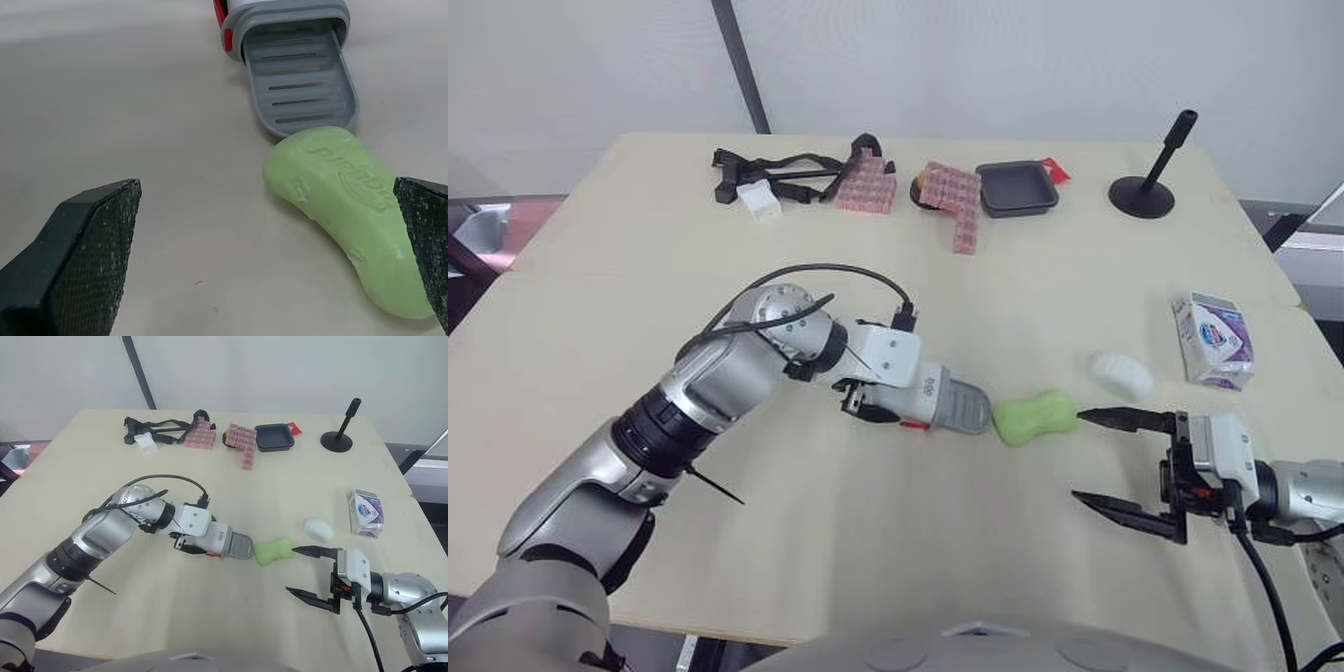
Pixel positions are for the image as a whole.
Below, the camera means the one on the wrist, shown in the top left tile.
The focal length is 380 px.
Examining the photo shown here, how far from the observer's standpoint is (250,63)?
0.222 meters

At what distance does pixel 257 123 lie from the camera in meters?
0.206

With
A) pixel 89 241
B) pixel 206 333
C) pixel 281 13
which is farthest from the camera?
pixel 281 13

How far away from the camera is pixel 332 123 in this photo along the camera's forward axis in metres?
0.200

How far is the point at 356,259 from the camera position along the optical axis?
138 mm

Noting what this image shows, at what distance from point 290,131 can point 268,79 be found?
4.0cm

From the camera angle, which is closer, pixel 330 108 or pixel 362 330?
pixel 362 330

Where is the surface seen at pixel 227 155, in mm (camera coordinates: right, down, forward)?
(2, -6, 191)

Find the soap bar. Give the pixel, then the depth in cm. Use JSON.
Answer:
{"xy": [352, 212], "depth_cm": 14.1}

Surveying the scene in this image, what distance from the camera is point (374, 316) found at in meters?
0.137

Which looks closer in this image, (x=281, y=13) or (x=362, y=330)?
(x=362, y=330)

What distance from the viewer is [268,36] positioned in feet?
0.743

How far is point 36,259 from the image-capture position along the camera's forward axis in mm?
62

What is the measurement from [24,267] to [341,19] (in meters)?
0.205

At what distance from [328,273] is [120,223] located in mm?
94

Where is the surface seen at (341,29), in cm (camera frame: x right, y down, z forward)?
(6.8, -8.1, 22.0)

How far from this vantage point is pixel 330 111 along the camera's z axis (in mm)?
205

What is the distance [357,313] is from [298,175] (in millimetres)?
56
